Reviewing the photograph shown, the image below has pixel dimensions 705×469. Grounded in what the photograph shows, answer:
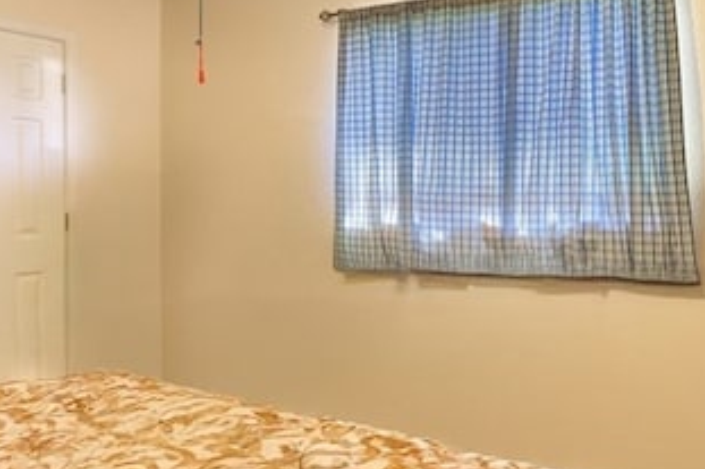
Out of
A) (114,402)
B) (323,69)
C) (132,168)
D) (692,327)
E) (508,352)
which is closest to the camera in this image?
(114,402)

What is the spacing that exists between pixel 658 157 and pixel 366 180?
4.28ft

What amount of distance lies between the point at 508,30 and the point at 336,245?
123cm

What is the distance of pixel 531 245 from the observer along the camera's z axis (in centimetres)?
269

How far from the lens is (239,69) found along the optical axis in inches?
149

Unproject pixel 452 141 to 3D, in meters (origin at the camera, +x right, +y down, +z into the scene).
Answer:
(0.42, -0.38, 2.88)

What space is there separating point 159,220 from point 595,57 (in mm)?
2594

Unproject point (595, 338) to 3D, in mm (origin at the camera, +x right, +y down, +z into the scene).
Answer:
(924, 398, 2582)

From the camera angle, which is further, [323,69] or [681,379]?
[323,69]

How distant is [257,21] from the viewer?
3.69m

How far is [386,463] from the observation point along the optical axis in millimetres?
1316

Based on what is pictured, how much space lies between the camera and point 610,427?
255 cm

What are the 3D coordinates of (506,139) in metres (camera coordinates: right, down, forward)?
(0.61, -0.37, 2.73)

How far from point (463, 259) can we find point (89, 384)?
4.74 feet

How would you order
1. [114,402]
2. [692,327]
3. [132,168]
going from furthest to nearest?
[132,168], [692,327], [114,402]

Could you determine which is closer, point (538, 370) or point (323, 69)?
point (538, 370)

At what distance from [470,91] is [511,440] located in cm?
143

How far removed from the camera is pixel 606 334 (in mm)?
2552

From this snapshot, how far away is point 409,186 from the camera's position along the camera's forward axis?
303 centimetres

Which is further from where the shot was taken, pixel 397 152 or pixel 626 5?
pixel 397 152

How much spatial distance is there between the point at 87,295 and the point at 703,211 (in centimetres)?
300

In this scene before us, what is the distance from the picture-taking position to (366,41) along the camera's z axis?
3.17 metres

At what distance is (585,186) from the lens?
2.53 metres
